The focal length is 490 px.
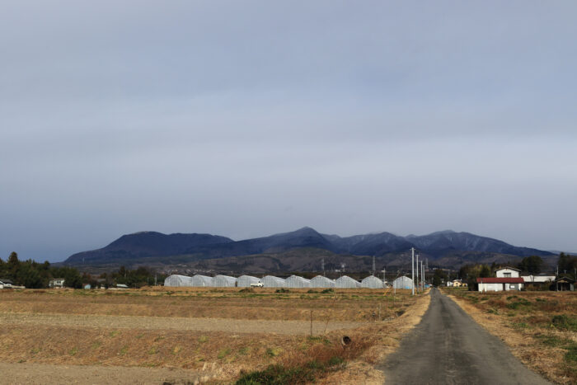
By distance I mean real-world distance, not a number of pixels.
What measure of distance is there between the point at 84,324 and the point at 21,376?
76.7ft

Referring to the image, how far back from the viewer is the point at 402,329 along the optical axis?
115 ft

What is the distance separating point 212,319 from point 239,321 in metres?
3.63

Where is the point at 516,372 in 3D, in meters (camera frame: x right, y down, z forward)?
(9.04, 7.13, 19.58)

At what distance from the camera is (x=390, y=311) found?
63.1 metres

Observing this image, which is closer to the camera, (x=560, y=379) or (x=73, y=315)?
(x=560, y=379)

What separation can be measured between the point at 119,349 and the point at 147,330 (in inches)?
227

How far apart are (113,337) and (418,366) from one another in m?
24.0

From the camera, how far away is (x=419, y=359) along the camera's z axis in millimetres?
22406

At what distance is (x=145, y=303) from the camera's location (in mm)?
79500

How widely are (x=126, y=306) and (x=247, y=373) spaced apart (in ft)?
175

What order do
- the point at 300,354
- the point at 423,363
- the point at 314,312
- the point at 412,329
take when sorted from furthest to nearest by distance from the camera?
the point at 314,312
the point at 412,329
the point at 300,354
the point at 423,363

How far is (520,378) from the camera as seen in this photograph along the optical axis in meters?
18.3

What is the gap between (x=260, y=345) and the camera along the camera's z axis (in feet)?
101

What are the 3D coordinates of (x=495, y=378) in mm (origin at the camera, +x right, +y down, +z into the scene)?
(7644, 6869, 18203)

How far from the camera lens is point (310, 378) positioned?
18000 millimetres

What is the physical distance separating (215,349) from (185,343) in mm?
2724

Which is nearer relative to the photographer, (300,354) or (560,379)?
(560,379)

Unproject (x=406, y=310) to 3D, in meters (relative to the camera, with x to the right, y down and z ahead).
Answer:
(14.90, 14.85, 62.19)

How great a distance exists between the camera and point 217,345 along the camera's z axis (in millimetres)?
31953

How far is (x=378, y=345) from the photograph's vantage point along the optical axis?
25938mm

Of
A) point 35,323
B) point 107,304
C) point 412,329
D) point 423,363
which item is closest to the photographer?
point 423,363

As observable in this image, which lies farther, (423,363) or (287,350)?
(287,350)
